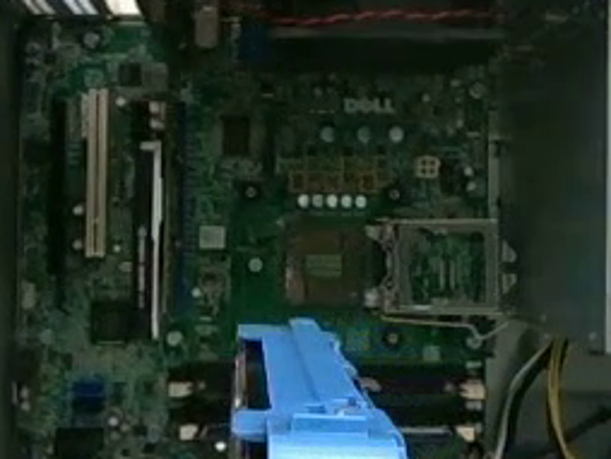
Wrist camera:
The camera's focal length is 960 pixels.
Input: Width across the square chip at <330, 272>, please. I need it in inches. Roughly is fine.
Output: 2
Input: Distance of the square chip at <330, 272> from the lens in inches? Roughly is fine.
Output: 20
